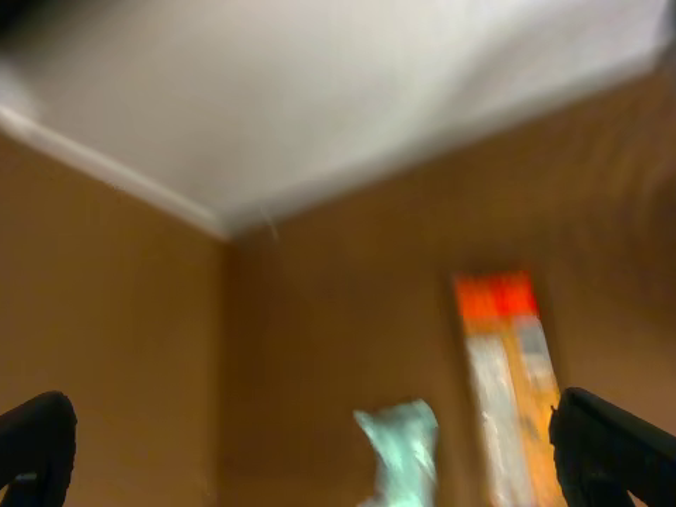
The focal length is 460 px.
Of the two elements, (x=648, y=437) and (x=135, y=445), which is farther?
(x=135, y=445)

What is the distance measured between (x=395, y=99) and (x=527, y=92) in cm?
16.4

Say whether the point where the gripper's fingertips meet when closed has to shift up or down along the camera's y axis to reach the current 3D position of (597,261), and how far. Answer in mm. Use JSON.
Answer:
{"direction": "up", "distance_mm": 26}

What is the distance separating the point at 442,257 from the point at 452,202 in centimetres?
7.3

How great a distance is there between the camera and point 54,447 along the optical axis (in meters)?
0.083

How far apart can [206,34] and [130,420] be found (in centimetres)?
47.7

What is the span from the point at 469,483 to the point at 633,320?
231 mm

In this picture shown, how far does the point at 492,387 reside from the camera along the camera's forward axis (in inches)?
18.01

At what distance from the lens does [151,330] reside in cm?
64.7

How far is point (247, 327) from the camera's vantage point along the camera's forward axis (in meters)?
0.696

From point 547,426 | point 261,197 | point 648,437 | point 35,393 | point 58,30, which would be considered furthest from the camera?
point 261,197

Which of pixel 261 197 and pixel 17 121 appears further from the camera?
pixel 261 197

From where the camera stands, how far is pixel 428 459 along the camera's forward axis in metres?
0.499

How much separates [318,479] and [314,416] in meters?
0.075

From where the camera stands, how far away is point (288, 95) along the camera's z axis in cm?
55.6

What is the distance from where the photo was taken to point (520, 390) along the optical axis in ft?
1.464

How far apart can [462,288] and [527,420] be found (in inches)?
6.36

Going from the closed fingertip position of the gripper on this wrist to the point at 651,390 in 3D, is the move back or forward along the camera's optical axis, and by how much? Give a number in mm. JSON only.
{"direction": "forward", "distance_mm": 324}

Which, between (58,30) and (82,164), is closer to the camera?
(58,30)

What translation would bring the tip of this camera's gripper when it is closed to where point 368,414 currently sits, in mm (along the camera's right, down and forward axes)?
(39, 161, 457)

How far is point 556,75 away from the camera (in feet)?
1.795

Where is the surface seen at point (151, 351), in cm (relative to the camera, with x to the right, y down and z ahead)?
(-26.3, 13.8, 63.7)

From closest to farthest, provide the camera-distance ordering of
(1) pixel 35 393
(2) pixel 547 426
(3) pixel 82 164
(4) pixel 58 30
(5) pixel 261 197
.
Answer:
1. (2) pixel 547 426
2. (4) pixel 58 30
3. (1) pixel 35 393
4. (3) pixel 82 164
5. (5) pixel 261 197

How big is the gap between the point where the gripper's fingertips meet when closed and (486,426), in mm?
408

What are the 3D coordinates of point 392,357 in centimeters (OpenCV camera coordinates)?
(6.6, 12.6, 56.0)

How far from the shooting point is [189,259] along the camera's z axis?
737 mm

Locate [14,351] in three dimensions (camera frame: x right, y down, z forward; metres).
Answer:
(-0.363, 0.110, 0.502)
